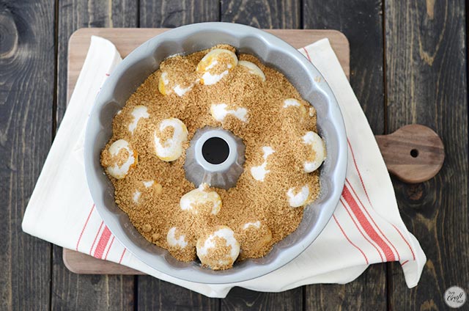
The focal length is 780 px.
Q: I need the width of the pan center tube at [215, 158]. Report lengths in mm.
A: Something like 65 mm.
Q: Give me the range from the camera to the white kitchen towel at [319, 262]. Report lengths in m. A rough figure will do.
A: That's 0.84 m.
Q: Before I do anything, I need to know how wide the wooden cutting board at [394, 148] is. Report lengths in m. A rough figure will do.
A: Around 0.30 m across.
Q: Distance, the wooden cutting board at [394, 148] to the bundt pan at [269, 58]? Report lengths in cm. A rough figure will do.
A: About 18 cm apart.
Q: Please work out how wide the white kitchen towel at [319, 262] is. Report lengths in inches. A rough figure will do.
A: About 15 in, judging by the image.
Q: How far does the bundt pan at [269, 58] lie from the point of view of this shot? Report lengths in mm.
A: Close to 800 mm.
